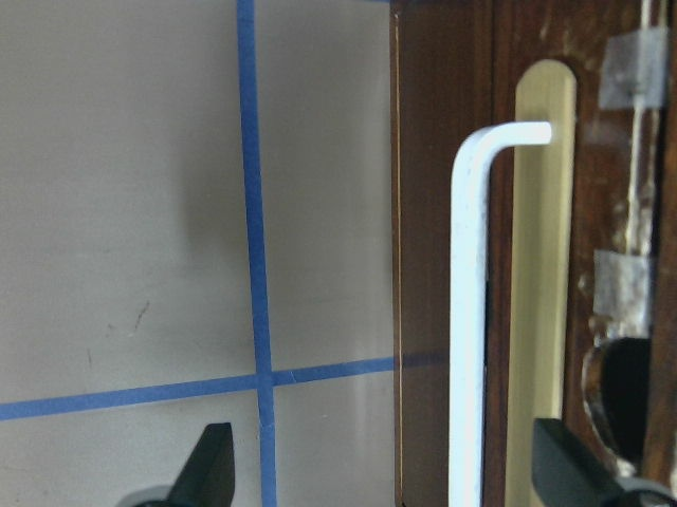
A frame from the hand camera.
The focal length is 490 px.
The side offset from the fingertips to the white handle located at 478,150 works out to 3.2 cm right.
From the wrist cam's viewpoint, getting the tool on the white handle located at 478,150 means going up.
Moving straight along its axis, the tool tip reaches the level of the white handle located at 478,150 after 1.1 cm.
